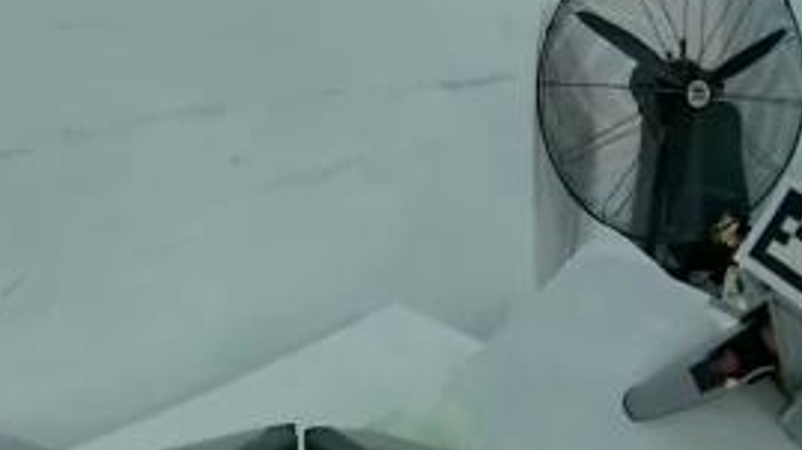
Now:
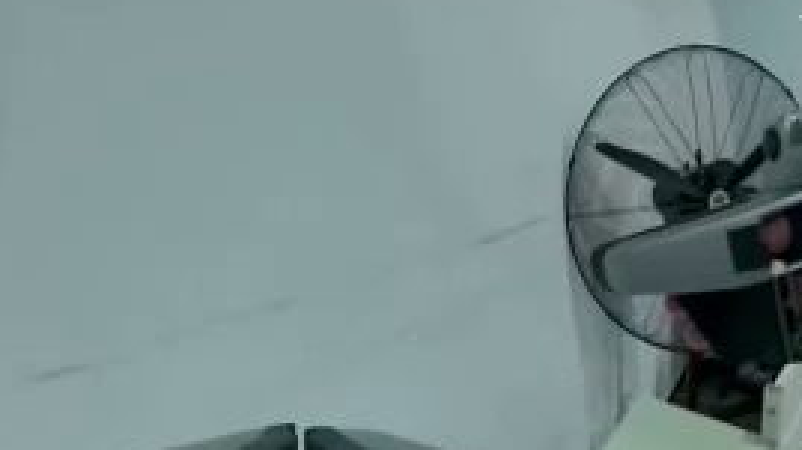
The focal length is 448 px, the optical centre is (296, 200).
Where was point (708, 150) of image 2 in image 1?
[694, 39]
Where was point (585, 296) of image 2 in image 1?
[547, 167]
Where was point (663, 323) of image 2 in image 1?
[623, 209]
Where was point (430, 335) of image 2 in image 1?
[379, 173]
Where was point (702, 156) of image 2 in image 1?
[687, 45]
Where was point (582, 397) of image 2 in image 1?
[533, 273]
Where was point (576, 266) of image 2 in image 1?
[542, 135]
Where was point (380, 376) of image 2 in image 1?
[319, 208]
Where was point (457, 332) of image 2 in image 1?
[408, 175]
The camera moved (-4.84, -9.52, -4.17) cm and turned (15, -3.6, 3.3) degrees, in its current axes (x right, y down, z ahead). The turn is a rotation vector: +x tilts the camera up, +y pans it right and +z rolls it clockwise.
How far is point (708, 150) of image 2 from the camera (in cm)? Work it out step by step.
Same point in image 1: (694, 39)
Lens distortion: too large to triangulate
Estimated depth ≈ 94.1 cm
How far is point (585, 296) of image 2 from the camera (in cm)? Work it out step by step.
Same point in image 1: (547, 167)
Lens distortion: too large to triangulate
Estimated depth ≈ 106.3 cm
